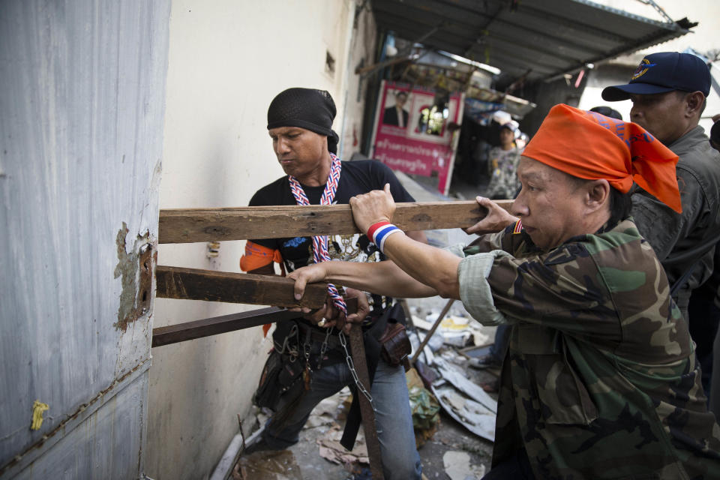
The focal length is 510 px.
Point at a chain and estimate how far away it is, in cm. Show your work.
Pixel: (355, 373)
Edge pixels: (337, 334), (373, 411)
Span in the image = sqrt((373 - 337)^2 + (411 - 334)^2) = 85 px
Real span ≈ 27.8 cm
Distance from the camera = focal length * real span / span in the image = 510 * 27.8 / 85 = 166.8 cm
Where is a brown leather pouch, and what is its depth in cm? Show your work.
Pixel: (394, 344)
Edge pixels: (394, 323), (395, 366)
Span in the image = sqrt((395 - 394)^2 + (366 - 323)^2) = 43 px
Real span ≈ 14.2 cm
Distance from the camera = focal length * real span / span in the image = 510 * 14.2 / 43 = 168.4 cm
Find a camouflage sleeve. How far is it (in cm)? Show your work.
Pixel: (541, 290)
Edge pixels: (458, 277), (611, 305)
Span in the image = sqrt((611 - 458)^2 + (305 - 277)^2) = 156 px
Real span ≈ 33.2 cm
Distance from the camera = focal length * real span / span in the image = 510 * 33.2 / 156 = 108.5 cm
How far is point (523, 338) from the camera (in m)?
1.237
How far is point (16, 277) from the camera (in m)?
0.732
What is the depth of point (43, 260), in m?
0.761
